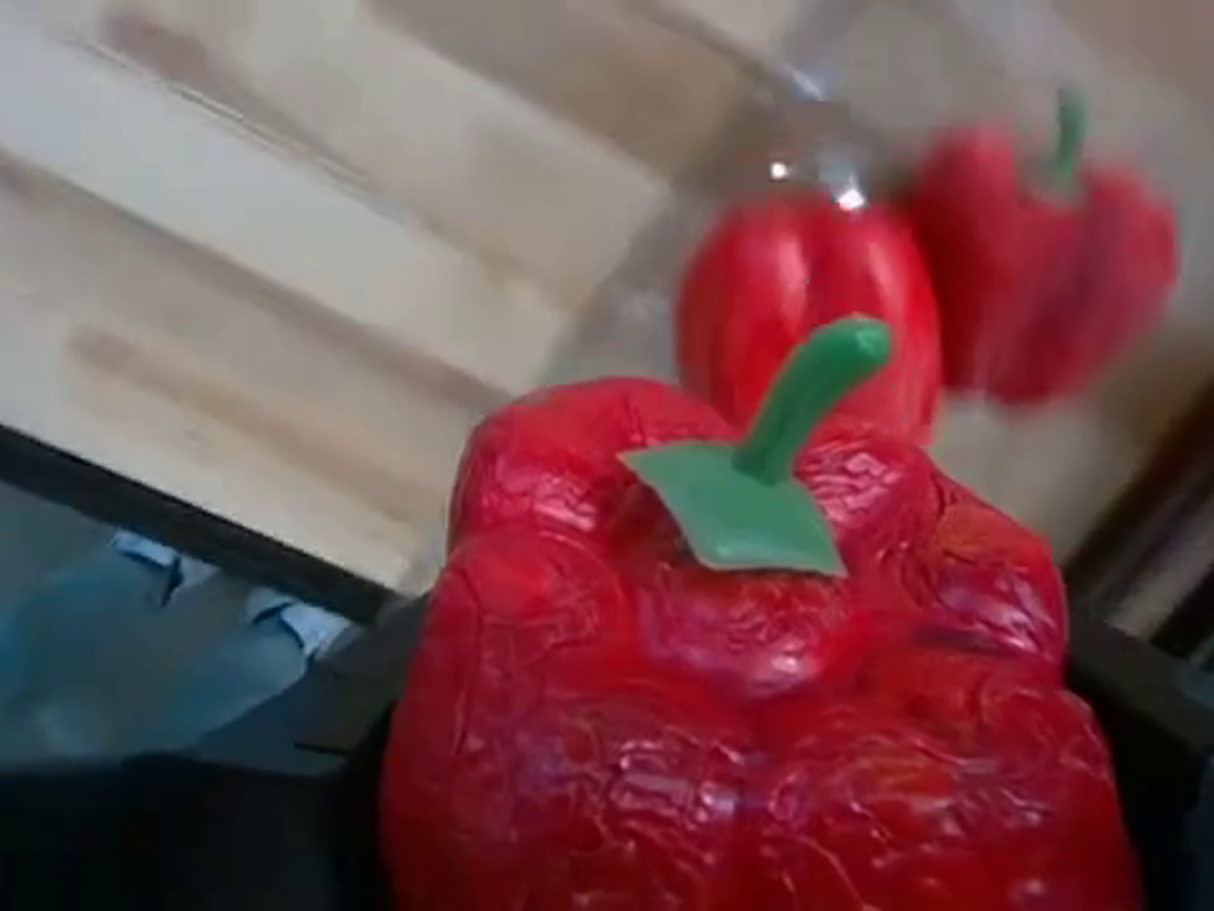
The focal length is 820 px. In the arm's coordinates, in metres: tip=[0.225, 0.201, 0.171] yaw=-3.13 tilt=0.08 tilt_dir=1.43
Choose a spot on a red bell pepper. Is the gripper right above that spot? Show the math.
Red bell pepper: at (762, 684)
Going straight down, the gripper lands at: (704, 327)
Error right in the image ≈ -0.002 m
Error up in the image ≈ 0.019 m (measured parallel to the ground, though from here the point appears below the landing spot)
Image right, in the arm's axes = (cos(yaw), sin(yaw)) = (cos(-3.13), sin(-3.13)) = (-1.000, -0.012)
Image up, in the arm's axes = (-sin(yaw), cos(yaw)) = (0.012, -1.000)
Move = error right * image right + error up * image up = -0.002 * (-1.000, -0.012) + 0.019 * (0.012, -1.000) = (0.002, -0.019) m
New position = tip + move = (0.225, 0.201) + (0.002, -0.019) = (0.227, 0.182) m
Distance to move = sqrt(0.002^2 + (-0.019)^2) = 0.019 m
Lined up (within 0.02 m)? 0.019 < 0.02, so yes
